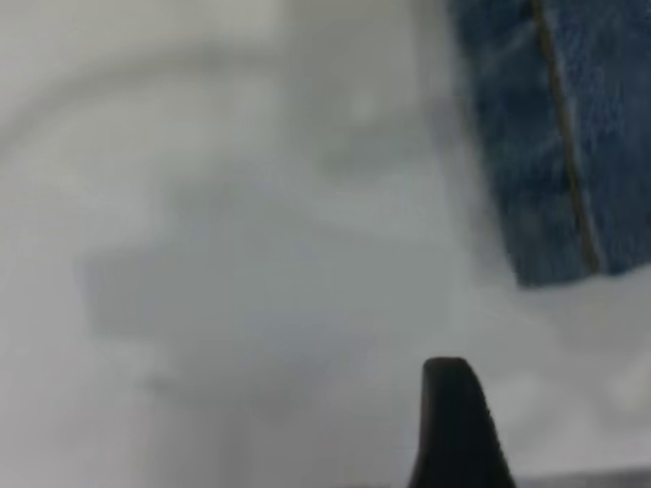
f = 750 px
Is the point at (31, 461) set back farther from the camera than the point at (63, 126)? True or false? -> True.
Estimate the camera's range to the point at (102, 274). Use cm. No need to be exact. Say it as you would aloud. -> Twenty-one centimetres.
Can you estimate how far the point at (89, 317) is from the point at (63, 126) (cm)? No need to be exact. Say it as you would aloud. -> Five centimetres.
